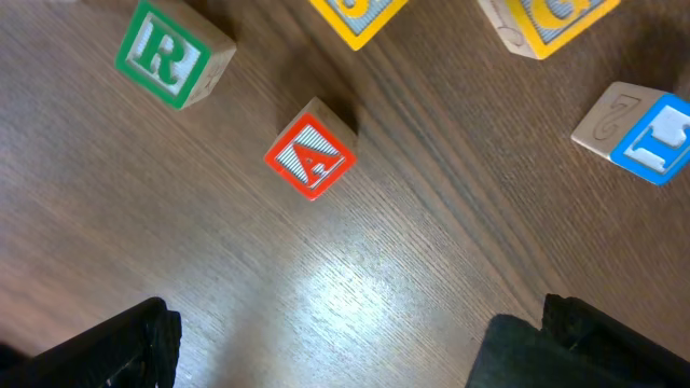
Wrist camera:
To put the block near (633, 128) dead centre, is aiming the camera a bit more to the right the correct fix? yes
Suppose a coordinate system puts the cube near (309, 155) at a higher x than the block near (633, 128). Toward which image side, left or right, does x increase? left
